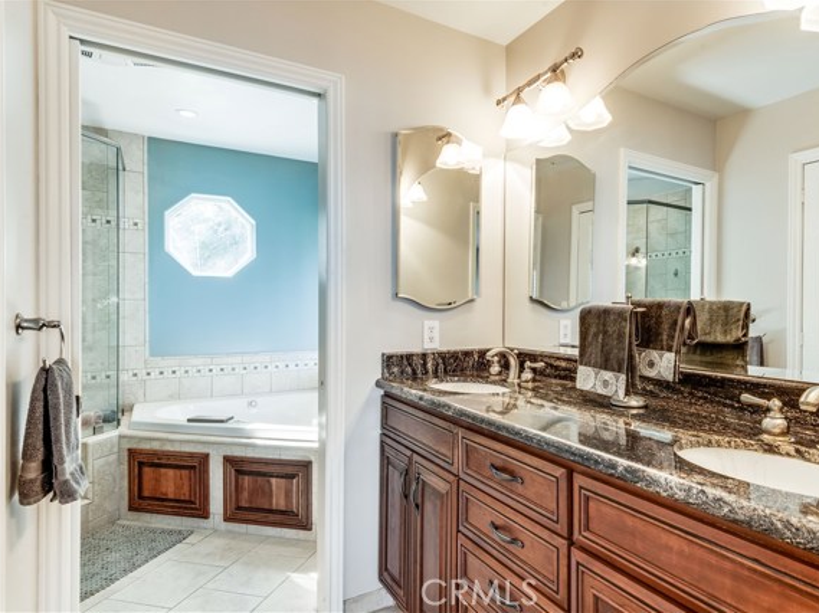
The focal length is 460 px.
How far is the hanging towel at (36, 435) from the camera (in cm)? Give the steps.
Edge pixels: (39, 368), (39, 502)
True span ≈ 36.5 cm
Apparent span = 502 - 368 = 134 px
Depth = focal length × true span / apparent span = 460 × 36.5 / 134 = 125.3 cm
